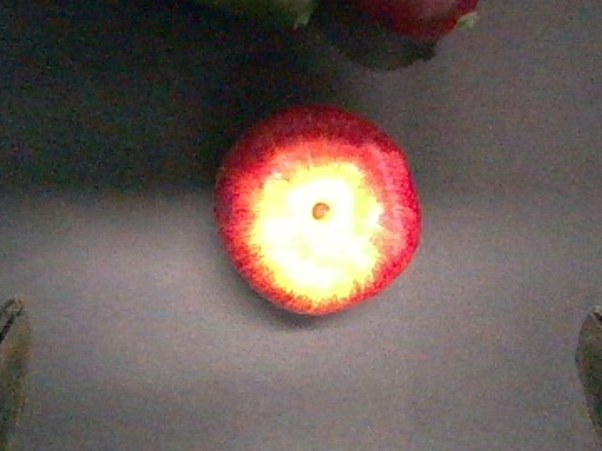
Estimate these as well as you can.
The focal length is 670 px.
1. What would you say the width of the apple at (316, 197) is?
approximately 7.1 cm
